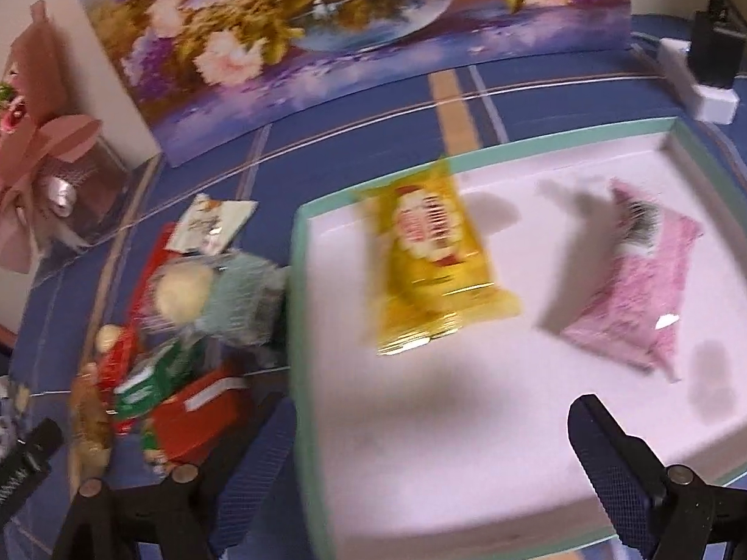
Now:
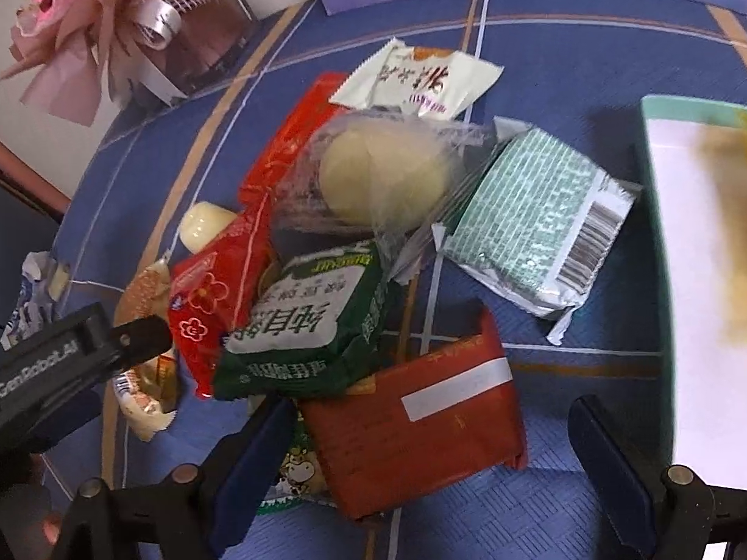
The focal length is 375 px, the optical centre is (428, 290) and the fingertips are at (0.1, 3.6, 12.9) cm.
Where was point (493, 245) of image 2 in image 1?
[216, 323]
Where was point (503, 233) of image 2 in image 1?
[221, 315]
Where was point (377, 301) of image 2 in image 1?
[179, 363]
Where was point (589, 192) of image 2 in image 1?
[260, 281]
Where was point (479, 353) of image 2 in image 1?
[214, 378]
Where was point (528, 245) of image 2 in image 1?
[229, 318]
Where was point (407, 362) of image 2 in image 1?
[183, 389]
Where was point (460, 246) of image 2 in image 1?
[205, 326]
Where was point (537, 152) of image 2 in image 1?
[238, 266]
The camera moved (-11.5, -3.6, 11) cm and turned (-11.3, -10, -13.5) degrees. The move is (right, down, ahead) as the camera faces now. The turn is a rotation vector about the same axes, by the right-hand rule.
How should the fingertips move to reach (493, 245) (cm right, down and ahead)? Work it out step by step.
In image 1: (216, 323)
Lens distortion: too large to triangulate
Depth by eye ~ 12.1 cm
Right of the camera = (x - centre x) * depth / focal length = (493 - 428) * 12.1 / 375 = 2.1 cm
Down from the camera = (y - centre y) * depth / focal length = (245 - 290) * 12.1 / 375 = -1.5 cm
Offset = (right, down, depth) - fingertips = (2.1, -1.5, 12.1) - (0.1, 3.6, 12.9) = (2.0, -5.1, -0.8) cm
If I closed now, would that point be between the fingertips? no
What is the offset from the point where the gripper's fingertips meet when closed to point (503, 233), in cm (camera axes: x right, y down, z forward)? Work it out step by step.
In image 1: (221, 315)
Lens distortion: too large to triangulate
Depth by eye ~ 12.1 cm
Right of the camera = (x - centre x) * depth / focal length = (503 - 428) * 12.1 / 375 = 2.4 cm
Down from the camera = (y - centre y) * depth / focal length = (233 - 290) * 12.1 / 375 = -1.8 cm
Offset = (right, down, depth) - fingertips = (2.4, -1.8, 12.1) - (0.1, 3.6, 12.9) = (2.3, -5.4, -0.8) cm
If I closed now, would that point be between the fingertips? no
